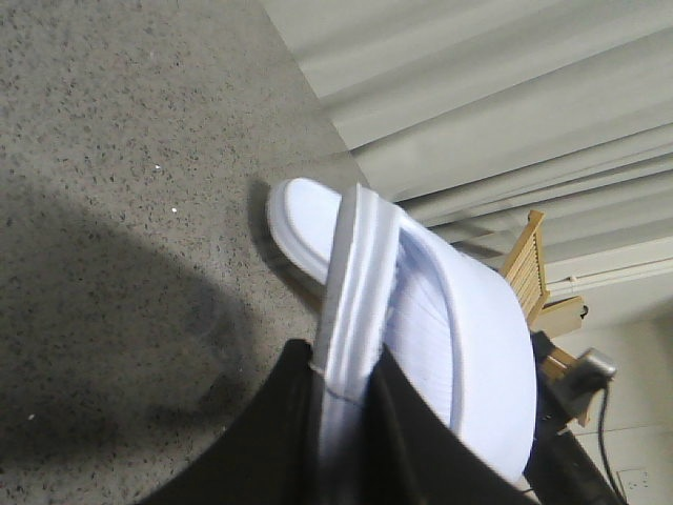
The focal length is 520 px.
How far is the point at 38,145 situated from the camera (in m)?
0.232

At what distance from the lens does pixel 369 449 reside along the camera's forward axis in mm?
92

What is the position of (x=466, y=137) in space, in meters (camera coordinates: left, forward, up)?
(-0.209, 0.840, 0.152)

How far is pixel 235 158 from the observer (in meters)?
0.417

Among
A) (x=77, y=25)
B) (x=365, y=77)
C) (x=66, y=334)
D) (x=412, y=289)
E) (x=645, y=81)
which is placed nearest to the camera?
(x=412, y=289)

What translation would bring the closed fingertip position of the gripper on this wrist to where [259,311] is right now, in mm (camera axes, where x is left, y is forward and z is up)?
(59, 278, -28)

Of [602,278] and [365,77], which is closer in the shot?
[365,77]

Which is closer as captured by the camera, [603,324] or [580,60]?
[580,60]

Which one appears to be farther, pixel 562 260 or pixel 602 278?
pixel 602 278

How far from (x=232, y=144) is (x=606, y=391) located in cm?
40.3

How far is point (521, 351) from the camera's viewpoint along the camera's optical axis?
0.576 ft

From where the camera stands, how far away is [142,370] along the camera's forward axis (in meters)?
0.260

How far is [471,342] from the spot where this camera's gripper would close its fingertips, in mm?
54

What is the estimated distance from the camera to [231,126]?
0.425 metres

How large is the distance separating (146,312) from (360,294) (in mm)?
203

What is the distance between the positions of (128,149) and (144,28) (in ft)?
0.314

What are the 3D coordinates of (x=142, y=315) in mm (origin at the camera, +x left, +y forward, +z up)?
(101, 270, -43)

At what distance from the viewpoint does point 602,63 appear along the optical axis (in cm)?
72.9

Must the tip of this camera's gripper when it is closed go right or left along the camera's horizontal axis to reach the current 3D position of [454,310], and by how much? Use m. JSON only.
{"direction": "right", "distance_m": 0.035}

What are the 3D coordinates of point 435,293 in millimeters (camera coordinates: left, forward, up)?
(-30, 158, -19)

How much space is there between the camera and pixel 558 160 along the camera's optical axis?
3.021 ft

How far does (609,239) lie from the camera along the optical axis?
1195 millimetres

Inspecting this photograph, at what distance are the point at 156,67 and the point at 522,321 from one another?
10.82 inches

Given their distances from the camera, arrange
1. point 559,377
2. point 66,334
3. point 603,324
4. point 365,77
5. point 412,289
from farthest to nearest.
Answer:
point 603,324
point 365,77
point 559,377
point 66,334
point 412,289

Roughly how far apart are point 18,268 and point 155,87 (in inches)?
6.40

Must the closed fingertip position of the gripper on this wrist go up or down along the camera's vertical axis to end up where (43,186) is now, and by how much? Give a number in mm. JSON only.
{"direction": "up", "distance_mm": 53}

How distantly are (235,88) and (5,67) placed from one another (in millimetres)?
237
